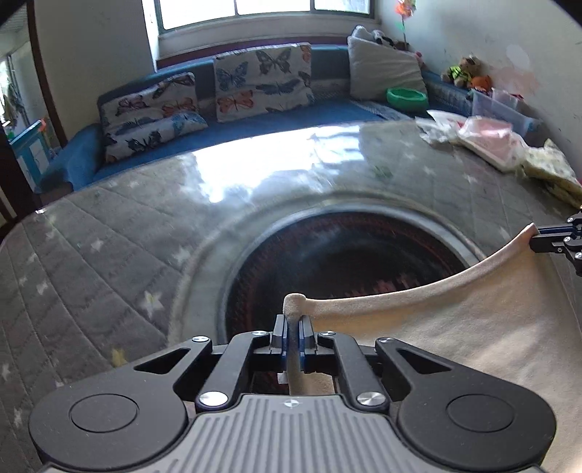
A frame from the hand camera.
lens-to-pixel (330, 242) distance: 26 centimetres
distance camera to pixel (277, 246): 25 centimetres
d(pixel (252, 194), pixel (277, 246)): 9 centimetres
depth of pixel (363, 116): 134 centimetres
